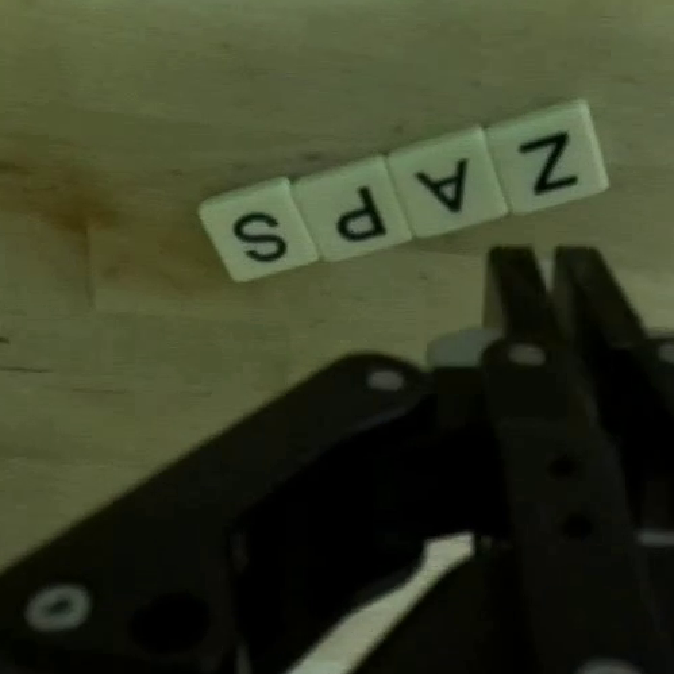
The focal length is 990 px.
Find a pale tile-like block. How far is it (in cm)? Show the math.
Pixel: (251, 219)
Edge pixels: (213, 246), (302, 217)
Span in pixels = sqrt((302 - 213)^2 + (246 - 217)^2) = 94 px
Physical span ≈ 1.9 cm
Distance = focal length * physical span / span in pixels = 990 * 1.9 / 94 = 20.0 cm
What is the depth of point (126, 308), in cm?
20.7
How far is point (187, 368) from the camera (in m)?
0.22
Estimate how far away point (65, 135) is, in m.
0.18
